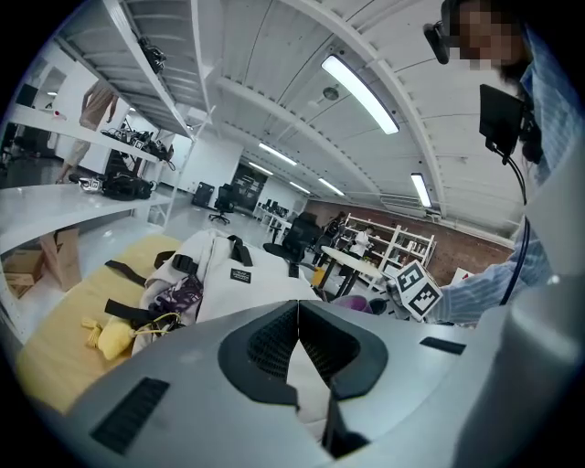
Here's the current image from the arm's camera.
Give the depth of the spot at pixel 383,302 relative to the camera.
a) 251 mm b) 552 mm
a
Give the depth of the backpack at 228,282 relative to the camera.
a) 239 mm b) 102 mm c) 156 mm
a
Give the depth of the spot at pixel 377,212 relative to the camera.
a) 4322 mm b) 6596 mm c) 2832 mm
a
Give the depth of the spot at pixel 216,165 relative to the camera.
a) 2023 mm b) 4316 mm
b
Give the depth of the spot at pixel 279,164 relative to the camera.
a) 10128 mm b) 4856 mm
b
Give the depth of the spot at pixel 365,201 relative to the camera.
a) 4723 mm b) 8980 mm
a
